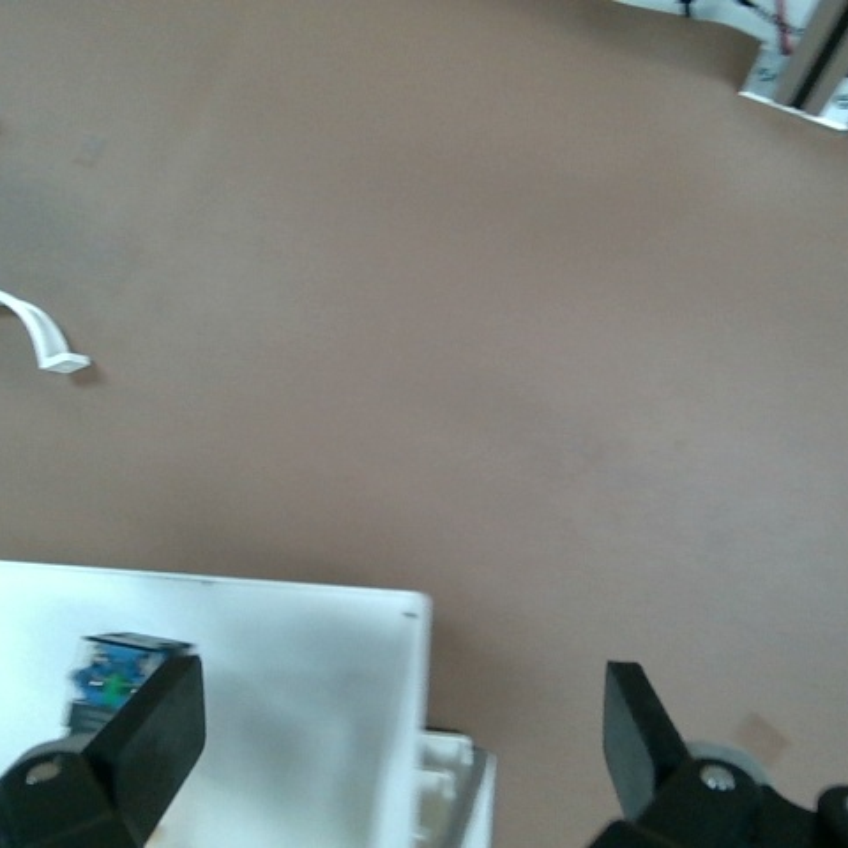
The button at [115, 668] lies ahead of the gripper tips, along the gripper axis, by 3.9 inches.
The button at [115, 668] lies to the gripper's left.
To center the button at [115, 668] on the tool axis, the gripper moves 4.8 inches left and 1.9 inches down.
